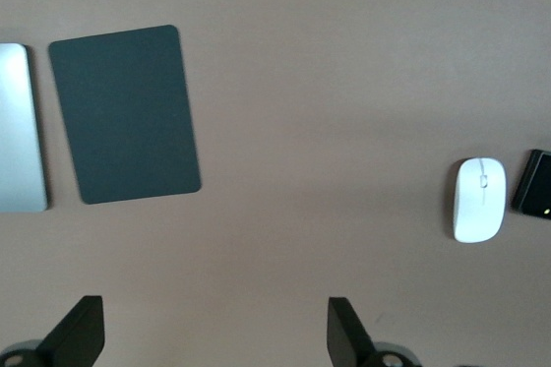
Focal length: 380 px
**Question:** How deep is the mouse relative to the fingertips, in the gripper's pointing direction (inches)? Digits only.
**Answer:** 12.2

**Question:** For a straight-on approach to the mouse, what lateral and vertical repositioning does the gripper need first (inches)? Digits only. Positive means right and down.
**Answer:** (12.2, -0.1)

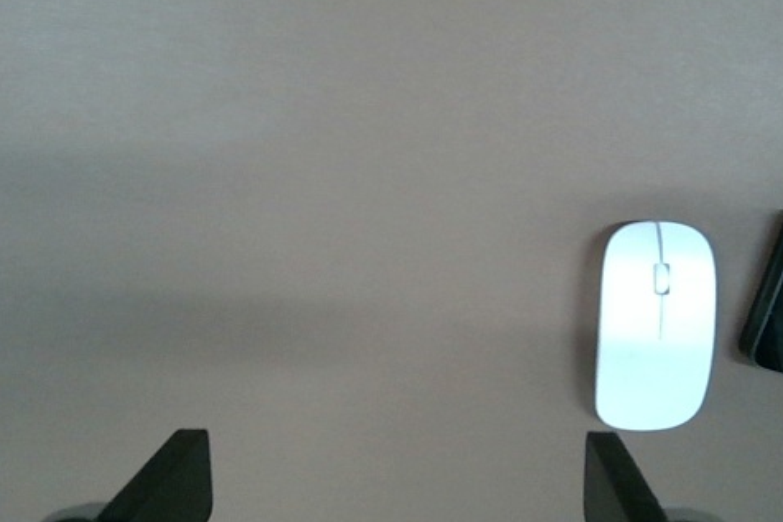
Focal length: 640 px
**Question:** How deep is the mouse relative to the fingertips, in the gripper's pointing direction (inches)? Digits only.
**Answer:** 6.0

